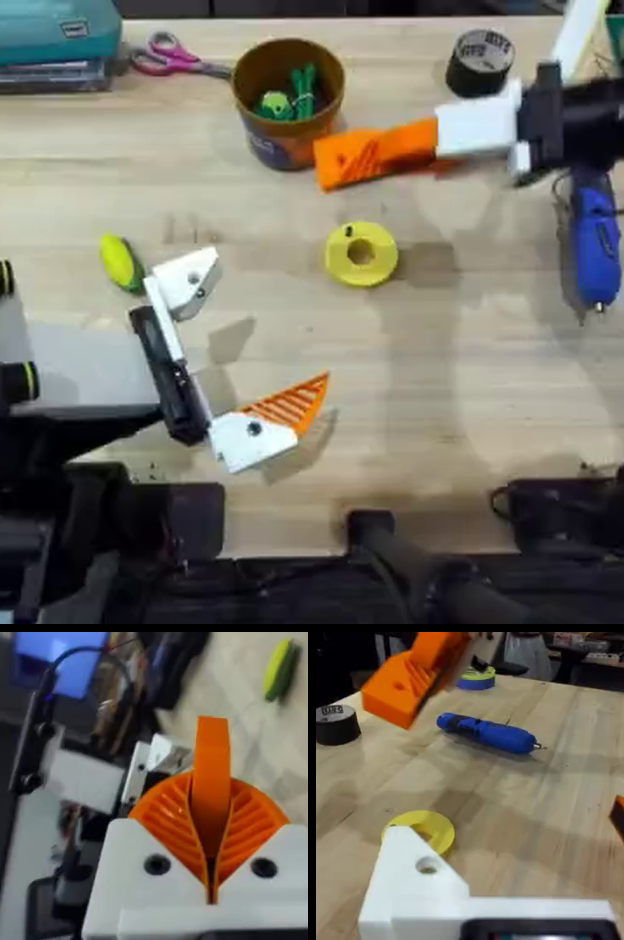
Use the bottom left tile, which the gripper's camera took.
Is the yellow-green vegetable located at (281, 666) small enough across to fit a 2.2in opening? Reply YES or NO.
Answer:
YES
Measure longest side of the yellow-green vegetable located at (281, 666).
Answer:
about 3.5in
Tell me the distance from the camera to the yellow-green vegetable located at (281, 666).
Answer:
about 19.1in
